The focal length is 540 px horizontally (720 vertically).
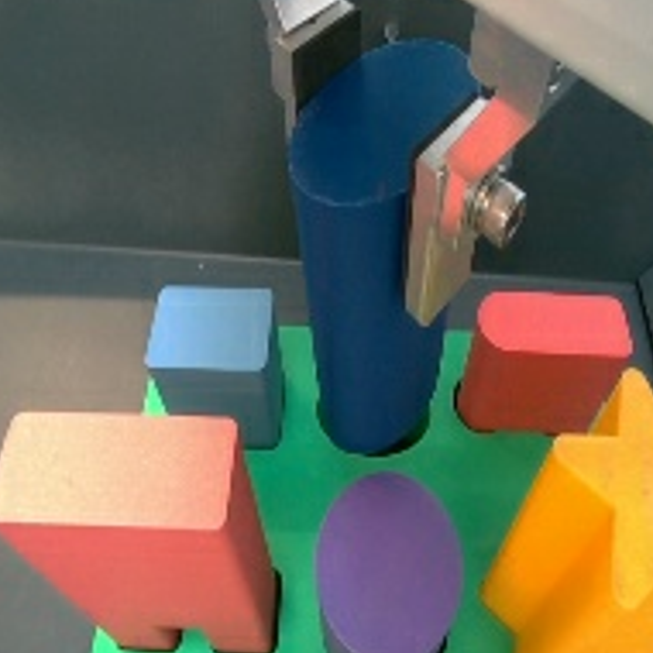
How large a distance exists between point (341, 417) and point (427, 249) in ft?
0.251

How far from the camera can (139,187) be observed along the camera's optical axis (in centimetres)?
35.8

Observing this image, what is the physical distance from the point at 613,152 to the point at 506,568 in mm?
221

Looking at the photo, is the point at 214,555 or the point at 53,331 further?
the point at 53,331

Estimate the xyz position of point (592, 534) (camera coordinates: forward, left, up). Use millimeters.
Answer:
(146, -75, -44)

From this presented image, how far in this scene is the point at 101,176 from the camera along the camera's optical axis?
35.7 centimetres

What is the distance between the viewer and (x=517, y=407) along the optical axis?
0.791 feet

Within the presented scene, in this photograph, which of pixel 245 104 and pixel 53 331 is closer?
pixel 245 104

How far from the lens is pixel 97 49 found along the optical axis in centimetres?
31.6

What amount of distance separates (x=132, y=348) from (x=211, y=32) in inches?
5.98

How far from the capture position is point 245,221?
14.34 inches

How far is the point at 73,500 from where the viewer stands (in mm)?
139

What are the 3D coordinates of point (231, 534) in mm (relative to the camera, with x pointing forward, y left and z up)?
(143, 25, -41)

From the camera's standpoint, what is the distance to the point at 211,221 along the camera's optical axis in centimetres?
36.7

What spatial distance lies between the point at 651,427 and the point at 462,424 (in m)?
0.118

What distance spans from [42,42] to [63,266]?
0.112 m

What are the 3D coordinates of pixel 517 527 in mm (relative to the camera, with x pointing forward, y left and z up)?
(173, -63, -50)

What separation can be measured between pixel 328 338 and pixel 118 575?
0.082 meters

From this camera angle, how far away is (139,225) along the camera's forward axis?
14.68 inches

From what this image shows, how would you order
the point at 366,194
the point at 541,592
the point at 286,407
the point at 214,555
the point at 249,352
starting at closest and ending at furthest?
the point at 366,194, the point at 214,555, the point at 541,592, the point at 249,352, the point at 286,407

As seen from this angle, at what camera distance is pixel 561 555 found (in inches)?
6.33

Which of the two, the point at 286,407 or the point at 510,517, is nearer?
the point at 510,517

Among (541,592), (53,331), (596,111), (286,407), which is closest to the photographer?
(541,592)
